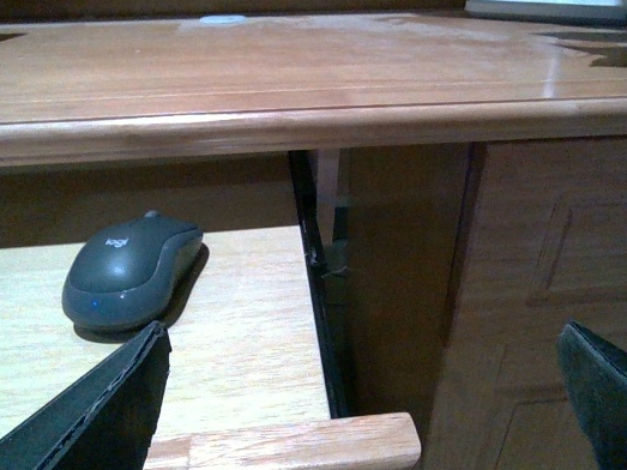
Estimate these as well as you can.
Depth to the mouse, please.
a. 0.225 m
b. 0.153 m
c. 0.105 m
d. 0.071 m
a. 0.225 m

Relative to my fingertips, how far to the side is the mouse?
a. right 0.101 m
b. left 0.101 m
b. left 0.101 m

